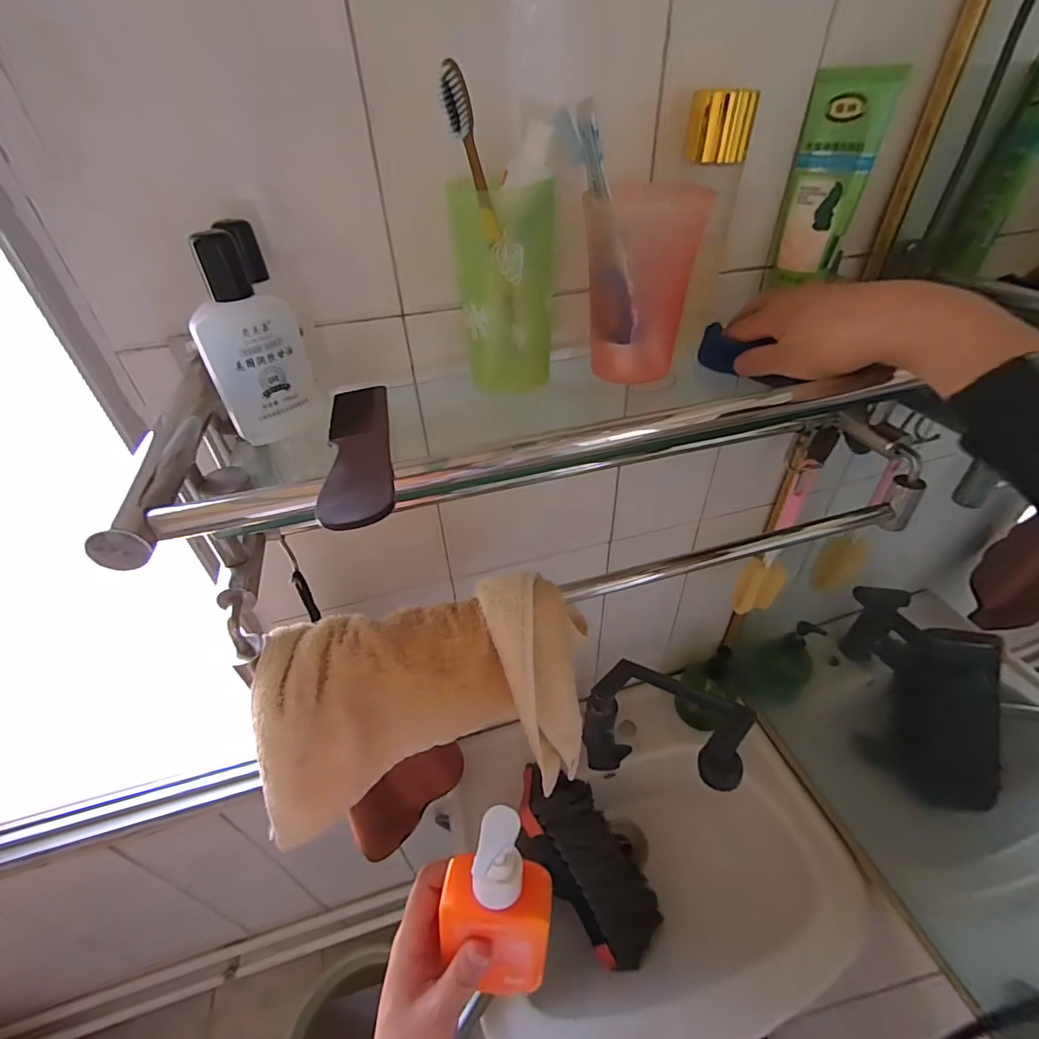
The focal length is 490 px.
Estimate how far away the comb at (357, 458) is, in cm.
29.2
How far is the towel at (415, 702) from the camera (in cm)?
37.8
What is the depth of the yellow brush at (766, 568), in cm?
57.2
